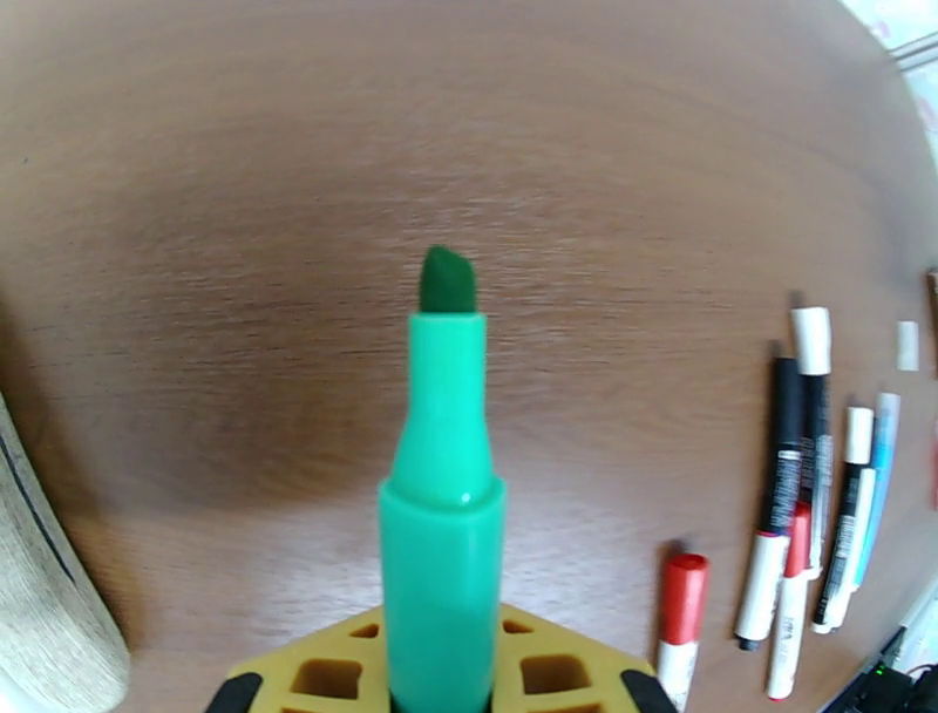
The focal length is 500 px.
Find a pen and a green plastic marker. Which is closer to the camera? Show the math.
Pen: at (769, 550), depth ~ 17.7 cm
Green plastic marker: at (441, 501), depth ~ 4.9 cm
Depths: 4.9 < 17.7
Closer: green plastic marker
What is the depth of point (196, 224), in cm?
13.2
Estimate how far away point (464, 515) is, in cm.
4.8
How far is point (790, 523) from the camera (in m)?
0.176
